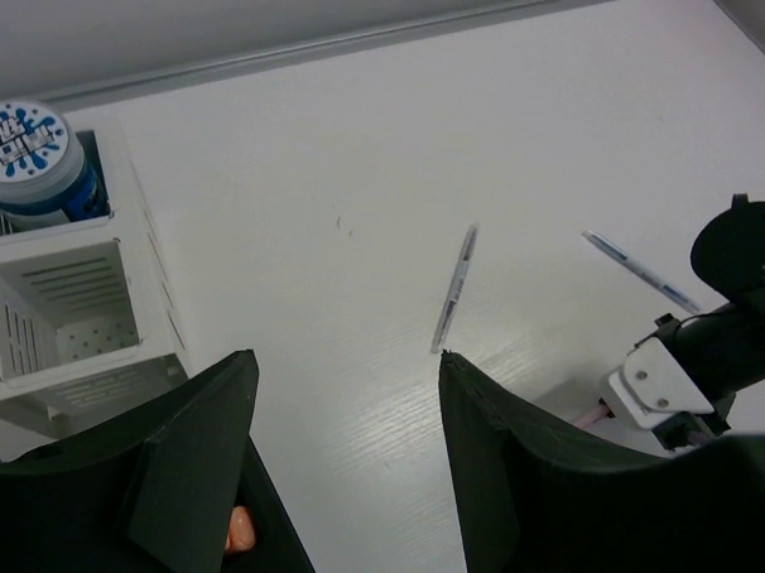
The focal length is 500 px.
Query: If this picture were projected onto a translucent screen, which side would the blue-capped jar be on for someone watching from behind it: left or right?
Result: Right.
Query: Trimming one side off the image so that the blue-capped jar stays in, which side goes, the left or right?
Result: Right.
